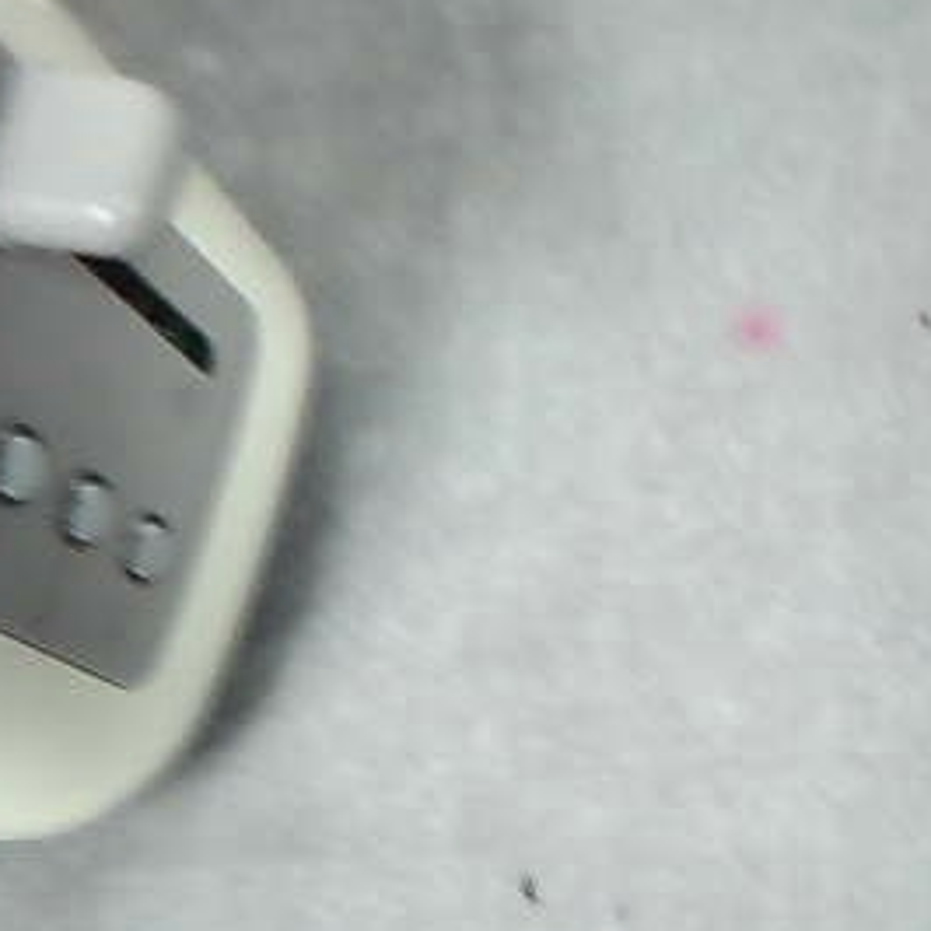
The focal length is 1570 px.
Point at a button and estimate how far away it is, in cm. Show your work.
Location: (78, 162)
Edge pixels: (68, 254), (90, 70)
Span in the image = √((90 − 68)² + (254 − 70)²) = 185 px
Actual span ≈ 2.7 cm
Distance = focal length × actual span ÷ span in the image = 1570 × 2.7 ÷ 185 = 22.9 cm
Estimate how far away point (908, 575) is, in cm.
32.6
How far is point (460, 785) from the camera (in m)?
0.34
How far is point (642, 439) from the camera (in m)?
0.35
